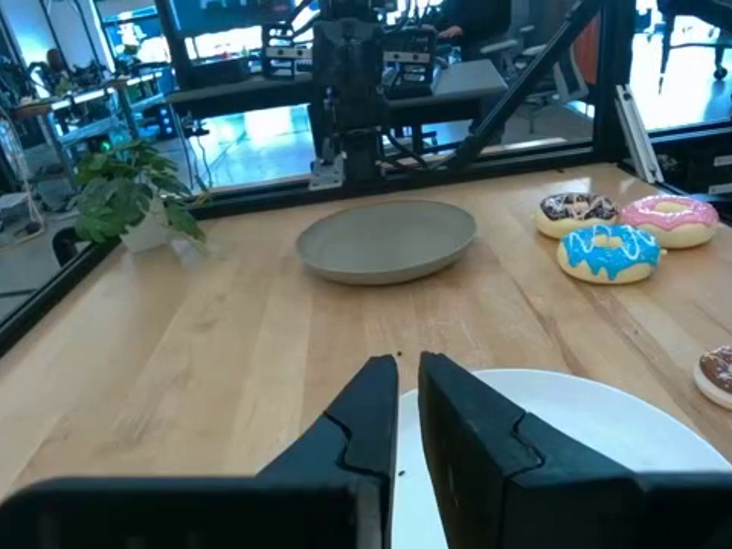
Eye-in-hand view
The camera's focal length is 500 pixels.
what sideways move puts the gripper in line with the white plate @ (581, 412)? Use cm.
11.9 cm right
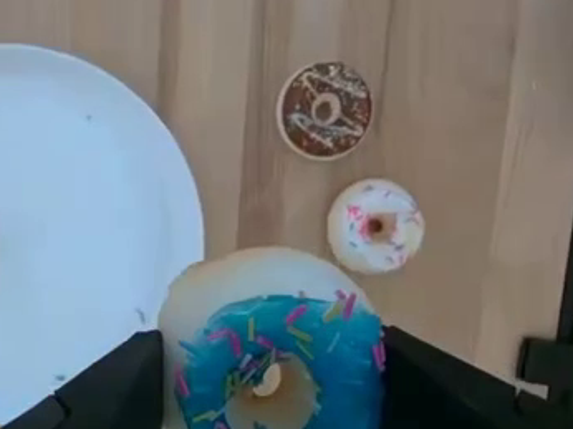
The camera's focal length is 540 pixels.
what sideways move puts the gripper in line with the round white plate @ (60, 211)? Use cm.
9.1 cm left
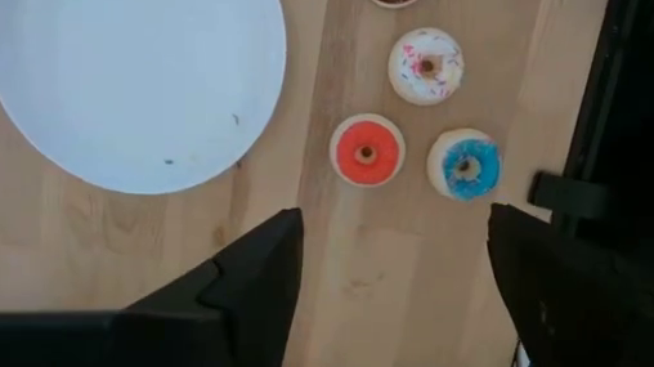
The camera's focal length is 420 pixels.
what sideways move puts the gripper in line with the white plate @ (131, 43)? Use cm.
16.0 cm left
